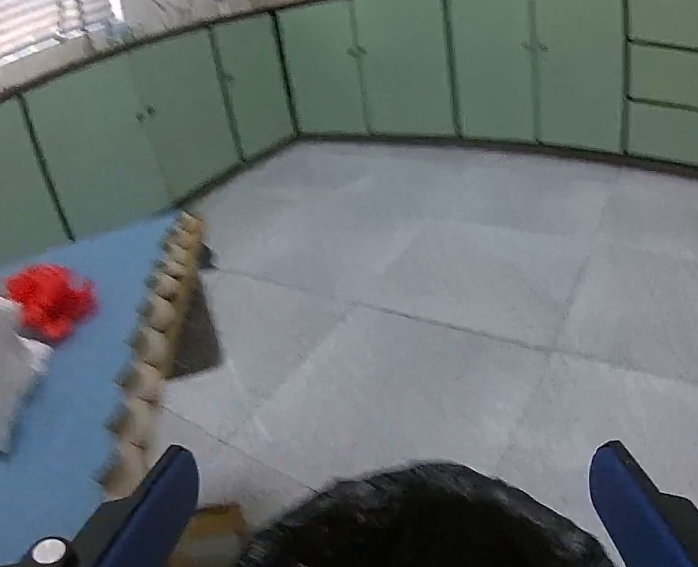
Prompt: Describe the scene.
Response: A gripper's two dark blue fingers reach in at the bottom, with an opening lined in black plastic between them. On the left is a blue surface with a scalloped edge, holding a crumpled red item and something white. Beyond it, a pale tiled floor stretches to a row of green cabinets.

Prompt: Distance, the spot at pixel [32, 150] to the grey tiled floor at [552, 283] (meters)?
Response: 1.73 m

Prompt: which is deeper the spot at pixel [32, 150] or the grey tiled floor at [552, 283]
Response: the spot at pixel [32, 150]

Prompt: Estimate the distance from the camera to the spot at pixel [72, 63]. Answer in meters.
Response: 1.46 m

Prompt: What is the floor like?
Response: The floor is covered in large, light grey tiles.

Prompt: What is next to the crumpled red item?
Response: A white item, partly cut off by the left edge of the photo, is next to it.

